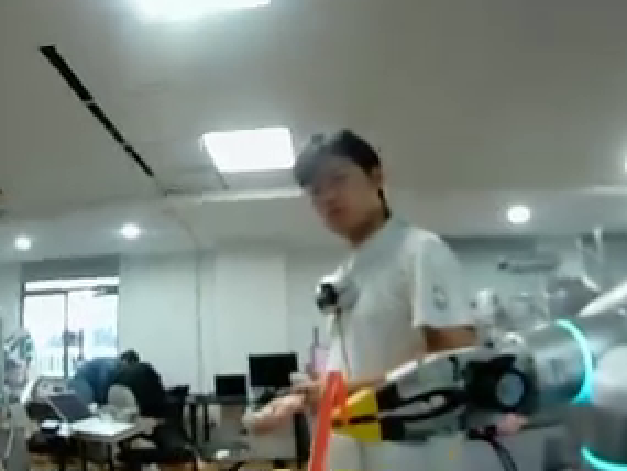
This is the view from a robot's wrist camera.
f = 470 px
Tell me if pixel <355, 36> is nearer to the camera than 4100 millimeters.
yes
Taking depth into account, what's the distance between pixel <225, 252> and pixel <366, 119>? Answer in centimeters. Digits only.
261.1
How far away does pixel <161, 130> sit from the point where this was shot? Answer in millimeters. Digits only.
2953
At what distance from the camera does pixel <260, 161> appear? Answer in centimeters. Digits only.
351.8
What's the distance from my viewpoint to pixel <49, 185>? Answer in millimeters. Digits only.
3502
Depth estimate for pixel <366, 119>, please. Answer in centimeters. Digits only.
304.3
